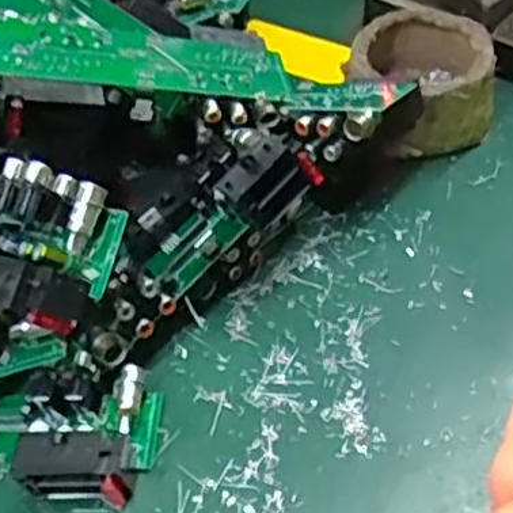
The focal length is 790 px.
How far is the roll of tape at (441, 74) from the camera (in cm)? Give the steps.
Endpoints: (416, 5), (416, 158)
True size ≈ 9.2 cm
Size in the image = 158 − 5 = 153 px
Distance from the camera = focal length × true size / size in the image = 790 × 9.2 / 153 = 47.5 cm
